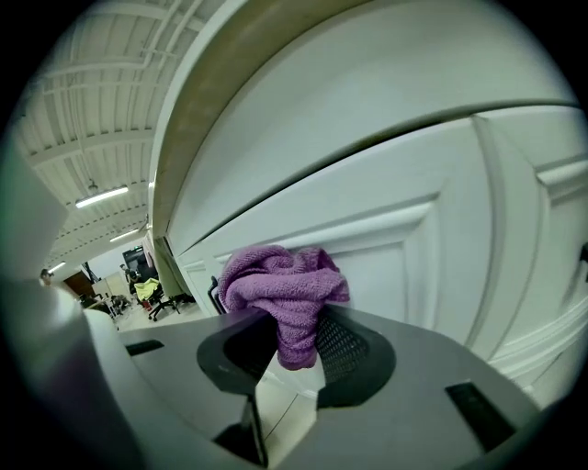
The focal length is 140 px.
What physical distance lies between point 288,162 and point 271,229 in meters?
0.047

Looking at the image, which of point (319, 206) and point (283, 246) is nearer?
point (319, 206)

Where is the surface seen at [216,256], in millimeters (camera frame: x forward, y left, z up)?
(172, 109, -28)

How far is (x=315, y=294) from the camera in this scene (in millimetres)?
79

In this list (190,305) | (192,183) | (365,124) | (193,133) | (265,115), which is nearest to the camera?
(365,124)

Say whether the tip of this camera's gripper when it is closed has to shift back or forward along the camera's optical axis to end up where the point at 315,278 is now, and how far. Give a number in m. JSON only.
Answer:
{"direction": "back", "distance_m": 0.024}

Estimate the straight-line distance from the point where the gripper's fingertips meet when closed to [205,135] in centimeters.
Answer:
17.7

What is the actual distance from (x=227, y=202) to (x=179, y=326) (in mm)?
104

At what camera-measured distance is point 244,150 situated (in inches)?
3.54

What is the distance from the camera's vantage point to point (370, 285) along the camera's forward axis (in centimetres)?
7.8

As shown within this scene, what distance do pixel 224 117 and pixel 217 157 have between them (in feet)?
0.118

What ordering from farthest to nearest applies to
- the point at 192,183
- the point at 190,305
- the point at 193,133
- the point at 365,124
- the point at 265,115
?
the point at 190,305
the point at 192,183
the point at 193,133
the point at 265,115
the point at 365,124

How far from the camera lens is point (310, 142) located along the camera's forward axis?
0.066m

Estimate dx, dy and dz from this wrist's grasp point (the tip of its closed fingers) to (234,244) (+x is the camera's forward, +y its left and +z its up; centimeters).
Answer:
(2.7, 5.6, 4.4)

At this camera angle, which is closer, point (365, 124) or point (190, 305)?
point (365, 124)

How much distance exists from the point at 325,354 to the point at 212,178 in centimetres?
18.2

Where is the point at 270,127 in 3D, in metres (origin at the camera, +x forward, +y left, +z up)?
(0.074, 0.017, 0.069)

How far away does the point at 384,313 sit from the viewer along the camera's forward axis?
0.079 meters

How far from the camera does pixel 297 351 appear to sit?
0.086 m

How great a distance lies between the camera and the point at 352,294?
0.087m

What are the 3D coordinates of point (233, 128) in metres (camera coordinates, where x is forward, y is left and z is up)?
(0.088, 0.050, 0.085)

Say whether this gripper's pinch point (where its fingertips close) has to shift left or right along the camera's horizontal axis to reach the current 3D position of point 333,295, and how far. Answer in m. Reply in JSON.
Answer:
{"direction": "right", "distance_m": 0.031}

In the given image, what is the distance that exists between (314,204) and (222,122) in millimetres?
111

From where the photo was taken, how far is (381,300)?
0.077 meters

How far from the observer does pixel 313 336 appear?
0.291ft

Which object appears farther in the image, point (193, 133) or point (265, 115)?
point (193, 133)
